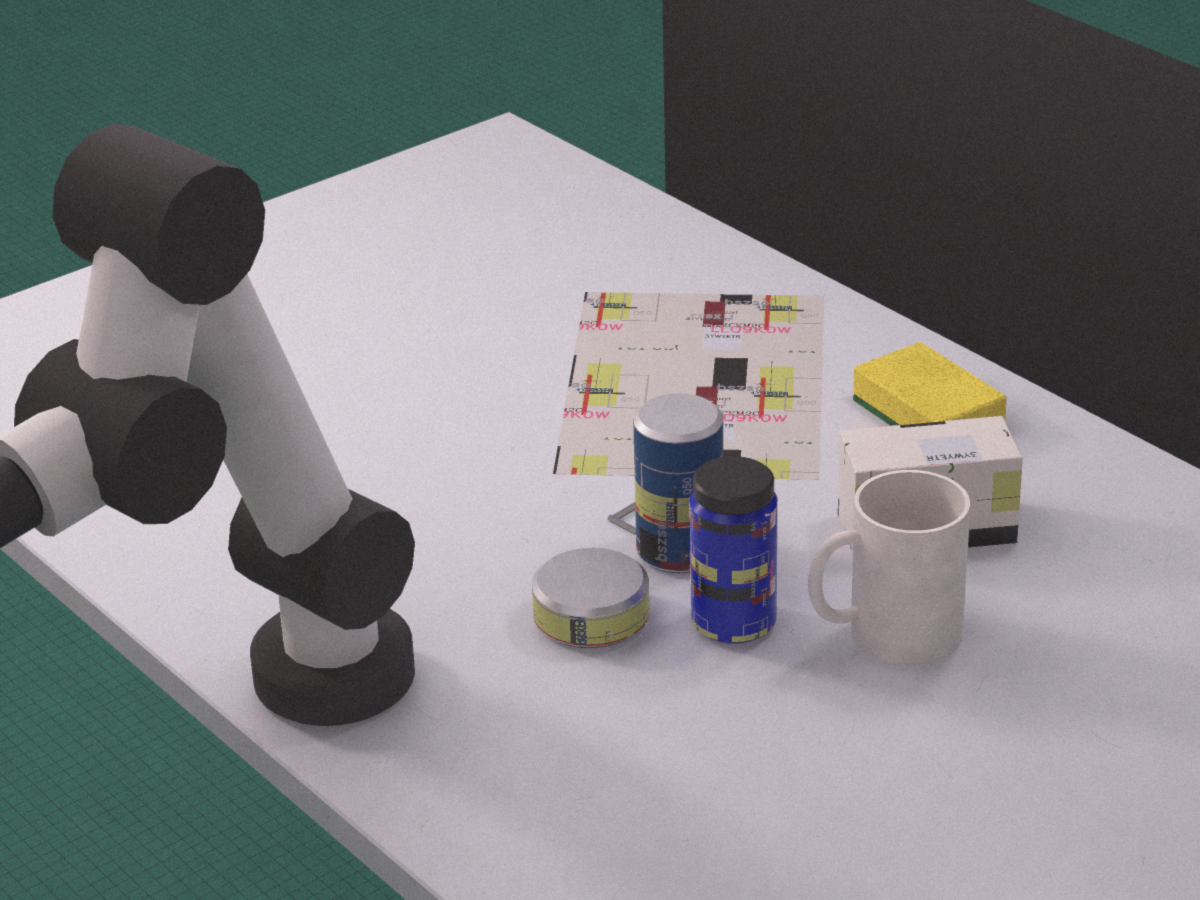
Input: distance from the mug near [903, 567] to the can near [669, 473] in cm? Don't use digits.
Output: Twenty centimetres
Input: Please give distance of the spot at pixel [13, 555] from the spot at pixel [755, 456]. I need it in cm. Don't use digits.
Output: Fifty-nine centimetres
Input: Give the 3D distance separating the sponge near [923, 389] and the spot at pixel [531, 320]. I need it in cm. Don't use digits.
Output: Thirty-seven centimetres
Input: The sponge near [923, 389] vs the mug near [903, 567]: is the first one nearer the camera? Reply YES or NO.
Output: NO
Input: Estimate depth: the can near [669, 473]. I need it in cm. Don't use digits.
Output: One hundred ninety-nine centimetres
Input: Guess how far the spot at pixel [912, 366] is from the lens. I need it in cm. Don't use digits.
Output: Two hundred twenty-two centimetres
